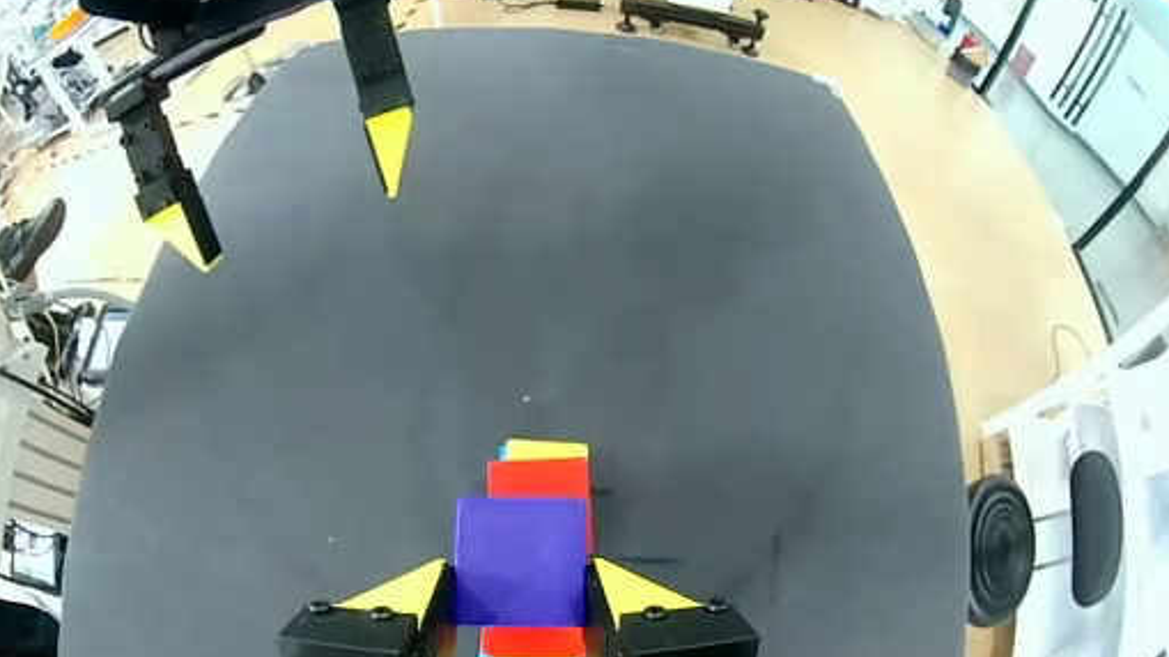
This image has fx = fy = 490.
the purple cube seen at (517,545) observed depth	10.8 cm.
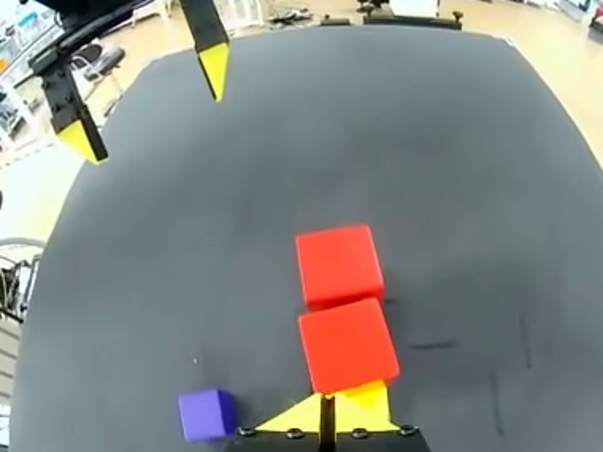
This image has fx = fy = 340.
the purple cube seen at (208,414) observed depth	18.5 cm.
